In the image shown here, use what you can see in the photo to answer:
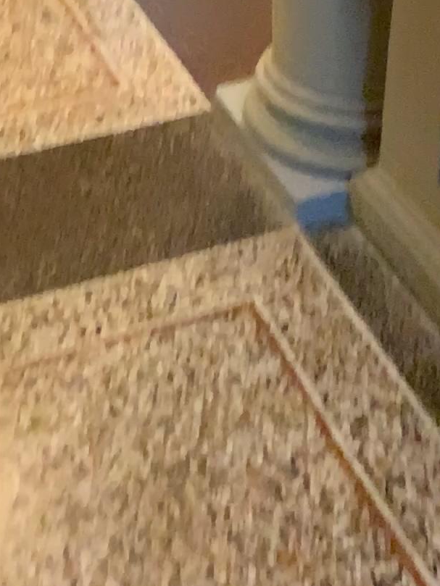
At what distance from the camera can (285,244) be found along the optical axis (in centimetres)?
255

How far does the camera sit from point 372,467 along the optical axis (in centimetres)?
208

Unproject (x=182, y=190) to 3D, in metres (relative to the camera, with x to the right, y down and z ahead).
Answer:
(-0.09, -0.24, 2.71)

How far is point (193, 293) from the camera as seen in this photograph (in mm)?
2436

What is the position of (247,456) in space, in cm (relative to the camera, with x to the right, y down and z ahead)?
(5, 30, 211)

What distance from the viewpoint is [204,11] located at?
134 inches

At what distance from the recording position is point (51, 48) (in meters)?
3.23

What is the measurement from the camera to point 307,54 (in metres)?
2.50

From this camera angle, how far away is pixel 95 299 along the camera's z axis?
2.43 meters

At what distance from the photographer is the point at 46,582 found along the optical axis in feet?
6.33

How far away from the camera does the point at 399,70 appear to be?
7.20 ft

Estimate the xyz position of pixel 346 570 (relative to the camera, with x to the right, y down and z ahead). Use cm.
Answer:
(21, 46, 192)
